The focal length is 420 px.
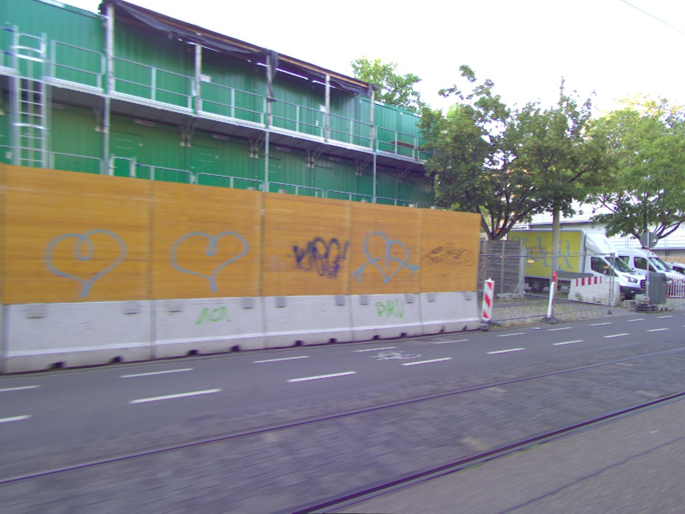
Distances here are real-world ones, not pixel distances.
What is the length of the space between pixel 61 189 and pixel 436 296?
814cm

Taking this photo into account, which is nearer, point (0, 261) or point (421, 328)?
point (0, 261)

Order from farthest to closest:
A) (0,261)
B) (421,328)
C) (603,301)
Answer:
1. (603,301)
2. (421,328)
3. (0,261)

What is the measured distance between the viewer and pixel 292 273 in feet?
28.7

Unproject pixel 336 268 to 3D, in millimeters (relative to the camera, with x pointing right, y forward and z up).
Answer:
(-134, 9222, -253)

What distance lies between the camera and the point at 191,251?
25.4 feet

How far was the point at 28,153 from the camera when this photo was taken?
39.1 feet

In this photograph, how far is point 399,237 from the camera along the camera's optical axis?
33.0 ft

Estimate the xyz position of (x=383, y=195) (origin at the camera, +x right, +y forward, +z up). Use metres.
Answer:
(1.89, 19.51, 2.76)

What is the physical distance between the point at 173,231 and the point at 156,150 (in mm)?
7560

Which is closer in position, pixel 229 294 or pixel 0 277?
pixel 0 277

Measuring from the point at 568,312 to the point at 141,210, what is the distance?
515 inches

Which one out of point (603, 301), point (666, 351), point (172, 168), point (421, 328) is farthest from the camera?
point (603, 301)

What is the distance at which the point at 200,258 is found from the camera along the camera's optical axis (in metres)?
7.85

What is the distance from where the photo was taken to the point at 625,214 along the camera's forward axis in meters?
27.5

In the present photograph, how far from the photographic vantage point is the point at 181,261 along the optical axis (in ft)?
25.2

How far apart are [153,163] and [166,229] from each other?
738 cm

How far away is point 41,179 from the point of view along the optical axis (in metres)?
6.59

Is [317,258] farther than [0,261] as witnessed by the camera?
Yes

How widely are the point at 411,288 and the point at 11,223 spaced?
7812 mm

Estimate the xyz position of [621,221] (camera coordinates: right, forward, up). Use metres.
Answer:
(17.80, 26.59, 2.18)

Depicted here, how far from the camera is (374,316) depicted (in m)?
9.67

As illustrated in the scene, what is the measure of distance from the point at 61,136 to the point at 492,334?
13.0 meters
